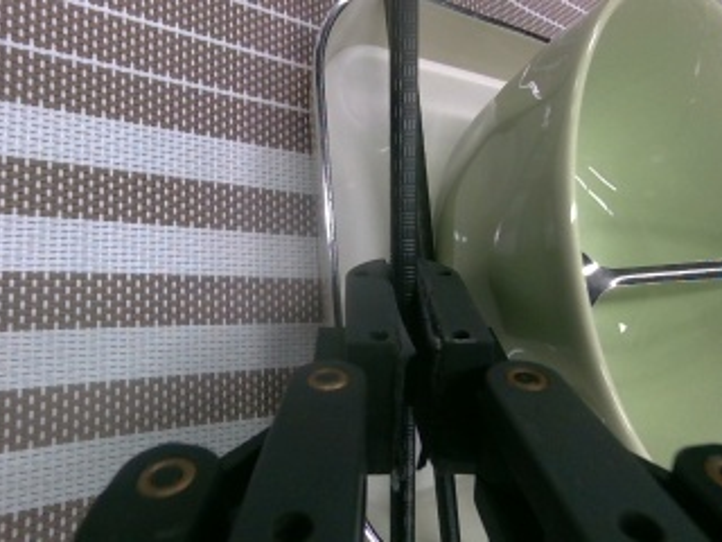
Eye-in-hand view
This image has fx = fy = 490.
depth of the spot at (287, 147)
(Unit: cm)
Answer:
12.8 centimetres.
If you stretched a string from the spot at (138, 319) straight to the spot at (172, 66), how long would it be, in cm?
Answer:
5.9 centimetres.
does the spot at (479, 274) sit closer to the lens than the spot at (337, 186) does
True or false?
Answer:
True.
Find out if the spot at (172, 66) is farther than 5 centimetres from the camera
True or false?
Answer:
True.
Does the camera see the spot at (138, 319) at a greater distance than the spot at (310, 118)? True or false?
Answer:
False.
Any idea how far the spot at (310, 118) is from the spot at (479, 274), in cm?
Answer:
7.2 centimetres.
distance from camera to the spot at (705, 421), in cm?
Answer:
13.7 centimetres.
